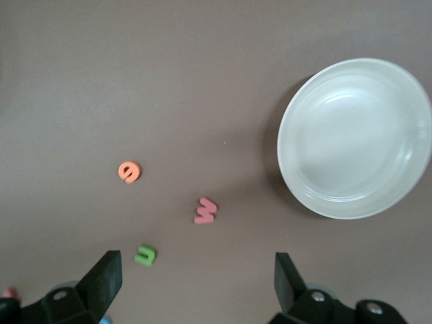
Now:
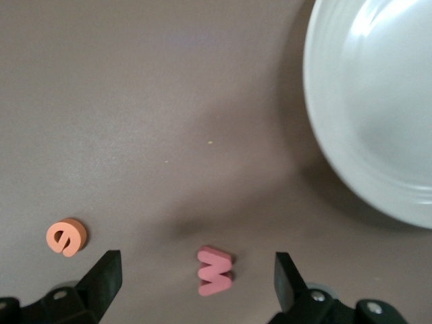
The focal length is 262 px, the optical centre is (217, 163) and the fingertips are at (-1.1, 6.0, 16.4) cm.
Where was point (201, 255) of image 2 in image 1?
[202, 200]
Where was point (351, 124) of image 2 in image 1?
[297, 160]
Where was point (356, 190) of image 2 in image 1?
[293, 193]
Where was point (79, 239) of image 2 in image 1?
[137, 174]
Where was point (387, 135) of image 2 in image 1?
[315, 169]
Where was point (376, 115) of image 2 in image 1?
[311, 158]
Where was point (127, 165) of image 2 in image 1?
[174, 142]
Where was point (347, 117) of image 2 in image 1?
[297, 155]
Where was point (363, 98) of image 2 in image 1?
[306, 148]
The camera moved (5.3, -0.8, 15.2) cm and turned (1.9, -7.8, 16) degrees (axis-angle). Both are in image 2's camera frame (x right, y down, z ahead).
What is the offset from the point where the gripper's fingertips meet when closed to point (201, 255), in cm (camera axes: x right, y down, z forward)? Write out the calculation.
Same point in image 1: (202, 200)
Lens distortion: small
With the camera's turn undone = (202, 200) rotated by (-1.9, 7.8, -16) degrees = (249, 207)
Disparity in x = 249 - 201 = 48 px
Pixels from centre = 249 - 217 = 32 px
Depth = (focal length × move right - pixels from centre × move ahead) / disparity = (262 × 5.3 - 32 × 15.2) / 48 = (1388.6 - 486.4) / 48 = 902.2 / 48 = 18.8 cm
Right of the camera = (x - centre x) × depth / focal length = (201 - 217) × 18.8 / 262 = -1.1 cm
Down from the camera = (y - centre y) × depth / focal length = (255 - 163) × 18.8 / 262 = 6.6 cm
Offset = (right, down, depth) - fingertips = (-1.1, 6.6, 18.8) - (-1.1, 6.0, 16.4) = (0.0, 0.6, 2.4) cm
Between the fingers? no
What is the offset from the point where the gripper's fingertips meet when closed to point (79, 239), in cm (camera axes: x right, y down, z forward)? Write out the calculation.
Same point in image 1: (137, 174)
Lens distortion: small
With the camera's turn undone = (137, 174) rotated by (-1.9, 7.8, -16) degrees = (181, 198)
Disparity in x = 181 - 79 = 102 px
Pixels from centre = 181 - 217 = -36 px
Depth = (focal length × move right - pixels from centre × move ahead) / disparity = (262 × 5.3 - (-36) × 15.2) / 102 = (1388.6 - (-547.2)) / 102 = 1935.8 / 102 = 19.0 cm
Right of the camera = (x - centre x) × depth / focal length = (79 - 217) × 19.0 / 262 = -10.0 cm
Down from the camera = (y - centre y) × depth / focal length = (239 - 163) × 19.0 / 262 = 5.5 cm
Offset = (right, down, depth) - fingertips = (-10.0, 5.5, 19.0) - (-1.1, 6.0, 16.4) = (-8.9, -0.5, 2.6) cm
Between the fingers? no
